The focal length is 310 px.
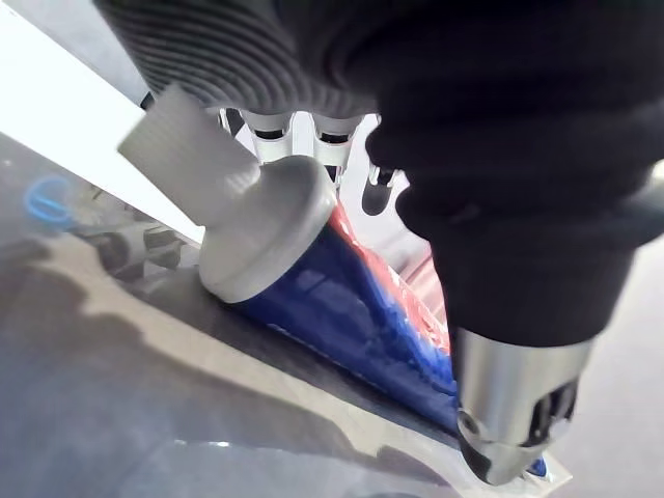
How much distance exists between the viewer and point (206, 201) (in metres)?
0.078

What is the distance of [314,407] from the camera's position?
0.253 feet

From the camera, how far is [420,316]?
0.125 meters

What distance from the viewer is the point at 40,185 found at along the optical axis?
9.9 centimetres

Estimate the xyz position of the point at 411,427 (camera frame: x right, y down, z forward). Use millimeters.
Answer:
(25, 60, 112)

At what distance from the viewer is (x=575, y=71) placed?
0.110ft

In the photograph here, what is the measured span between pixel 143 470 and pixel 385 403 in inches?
3.11

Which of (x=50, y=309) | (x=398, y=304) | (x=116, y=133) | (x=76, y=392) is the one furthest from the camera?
(x=116, y=133)

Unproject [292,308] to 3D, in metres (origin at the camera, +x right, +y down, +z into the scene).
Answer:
(-0.014, 0.015, 0.091)

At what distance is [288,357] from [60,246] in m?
0.074

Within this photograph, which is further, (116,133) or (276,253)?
(116,133)

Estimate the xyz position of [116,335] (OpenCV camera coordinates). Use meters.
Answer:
(-0.060, 0.021, 0.084)

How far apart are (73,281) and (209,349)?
5.3 cm

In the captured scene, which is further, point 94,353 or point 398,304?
point 398,304

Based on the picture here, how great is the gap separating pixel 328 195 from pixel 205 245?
0.037 metres

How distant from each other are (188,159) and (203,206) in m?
0.012

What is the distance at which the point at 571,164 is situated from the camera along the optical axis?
0.123 feet

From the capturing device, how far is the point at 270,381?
0.068m

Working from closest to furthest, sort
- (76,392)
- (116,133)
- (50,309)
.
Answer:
(76,392)
(50,309)
(116,133)

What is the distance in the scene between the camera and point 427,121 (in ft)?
0.134

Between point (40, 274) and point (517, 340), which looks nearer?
point (517, 340)

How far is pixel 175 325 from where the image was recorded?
2.43 inches

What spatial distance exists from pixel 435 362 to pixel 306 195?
0.280ft
